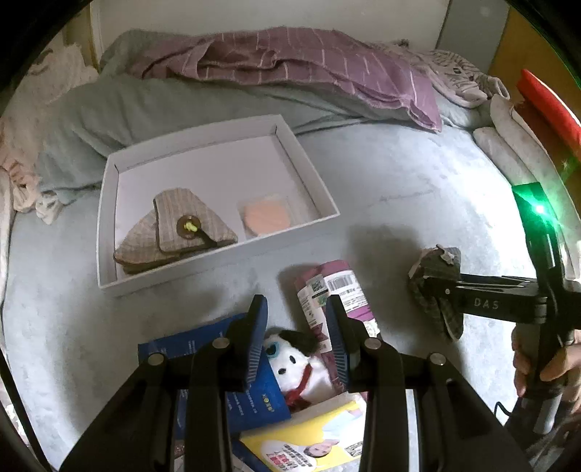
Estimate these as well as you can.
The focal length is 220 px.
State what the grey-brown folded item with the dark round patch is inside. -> in the white box
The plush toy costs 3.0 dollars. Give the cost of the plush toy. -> 3.0 dollars
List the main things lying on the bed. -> white box, grey-brown folded item, pink item, labelled purple package, plush toy, blue flat item, yellow and white package, blankets
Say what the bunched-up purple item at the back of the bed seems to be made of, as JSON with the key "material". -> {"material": "fabric"}
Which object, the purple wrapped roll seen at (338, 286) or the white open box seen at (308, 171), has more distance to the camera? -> The white open box.
